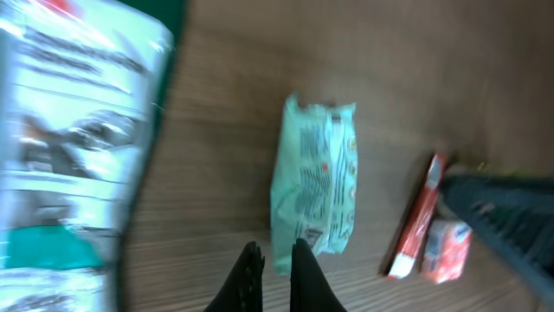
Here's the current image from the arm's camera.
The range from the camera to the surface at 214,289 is 20.2 centimeters.
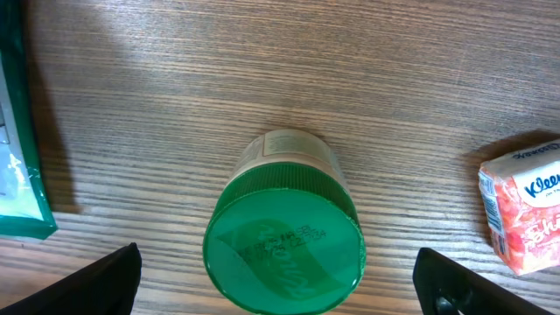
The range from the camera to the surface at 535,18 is 14.9 centimeters.
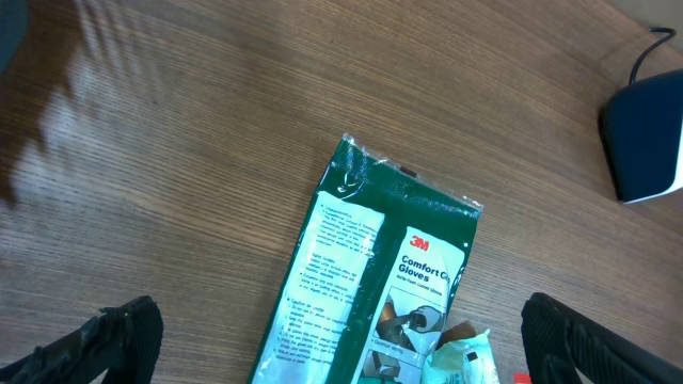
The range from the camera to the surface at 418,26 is 30.9 centimeters.
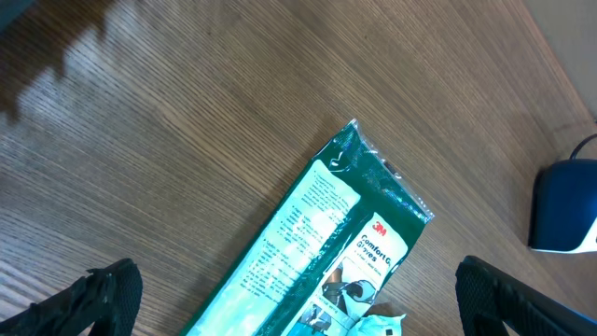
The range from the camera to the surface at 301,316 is 24.6 centimeters.
